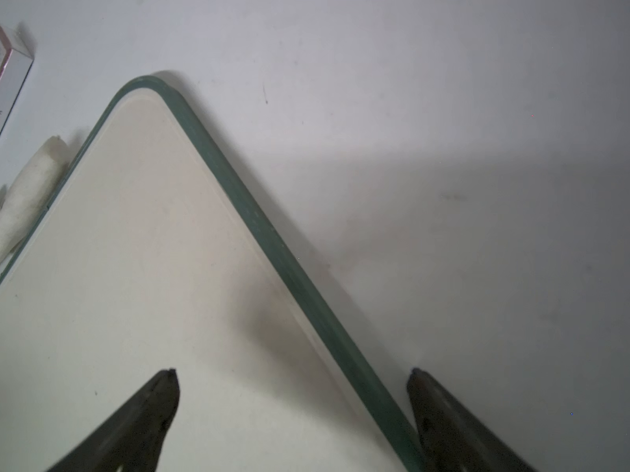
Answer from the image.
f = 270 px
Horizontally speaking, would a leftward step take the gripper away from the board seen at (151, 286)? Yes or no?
no

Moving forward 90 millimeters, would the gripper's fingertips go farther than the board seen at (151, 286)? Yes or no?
yes

